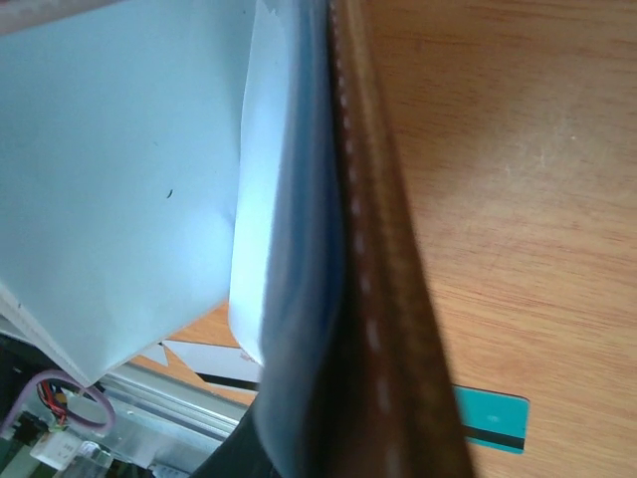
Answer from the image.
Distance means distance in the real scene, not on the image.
Quick check: how far is the spot at pixel (x=534, y=376) from the spot at pixel (x=579, y=352)?
0.8 in
What distance separates the spot at pixel (x=579, y=352) from the camera?
4.5 in
Looking at this photo, what's the depth of the spot at pixel (x=534, y=376)?
5.1 in
Please report the distance between the lens and the spot at pixel (x=494, y=447).
7.1 in
Find the distance between the spot at pixel (x=411, y=47) and the camera.
2.8 in
Camera-to-spot at pixel (x=596, y=174) range?
3.0 in
How far is the spot at pixel (x=411, y=47) to the spot at pixel (x=605, y=49)?
1.2 in
how far the spot at pixel (x=494, y=447) from the spot at pixel (x=570, y=129)
6.4 in
